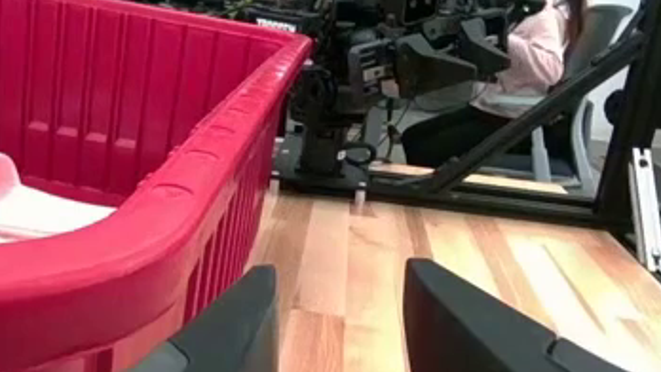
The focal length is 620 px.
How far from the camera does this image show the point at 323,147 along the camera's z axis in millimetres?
774

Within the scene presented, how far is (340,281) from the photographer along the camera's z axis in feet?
1.815

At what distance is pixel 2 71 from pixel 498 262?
55.0cm

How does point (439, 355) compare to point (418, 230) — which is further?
point (418, 230)

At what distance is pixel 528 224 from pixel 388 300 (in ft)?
1.004

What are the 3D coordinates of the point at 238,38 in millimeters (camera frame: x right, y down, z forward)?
(-92, -145, 601)

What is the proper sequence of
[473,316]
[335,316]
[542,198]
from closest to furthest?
1. [473,316]
2. [335,316]
3. [542,198]

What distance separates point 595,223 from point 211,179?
2.391 ft

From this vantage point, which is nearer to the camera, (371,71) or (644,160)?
(371,71)

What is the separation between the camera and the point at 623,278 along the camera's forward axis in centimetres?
64.8

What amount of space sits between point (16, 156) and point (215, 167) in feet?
1.854

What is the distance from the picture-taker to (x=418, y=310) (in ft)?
0.325

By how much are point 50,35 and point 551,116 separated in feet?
1.863

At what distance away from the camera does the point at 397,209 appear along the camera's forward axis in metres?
0.760

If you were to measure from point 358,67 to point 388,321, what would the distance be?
0.240 metres

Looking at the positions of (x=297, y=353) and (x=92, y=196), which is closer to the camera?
(x=297, y=353)

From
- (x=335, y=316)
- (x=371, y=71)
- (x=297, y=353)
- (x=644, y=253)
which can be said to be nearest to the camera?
(x=297, y=353)

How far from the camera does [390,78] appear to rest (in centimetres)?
61.4

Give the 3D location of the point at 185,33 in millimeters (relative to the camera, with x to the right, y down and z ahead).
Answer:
(-145, -151, 601)

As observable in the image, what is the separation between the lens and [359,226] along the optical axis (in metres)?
0.687

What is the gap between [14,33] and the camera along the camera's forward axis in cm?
60.5

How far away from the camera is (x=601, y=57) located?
0.727 metres

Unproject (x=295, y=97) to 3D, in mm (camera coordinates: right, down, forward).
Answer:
(-45, -109, 759)
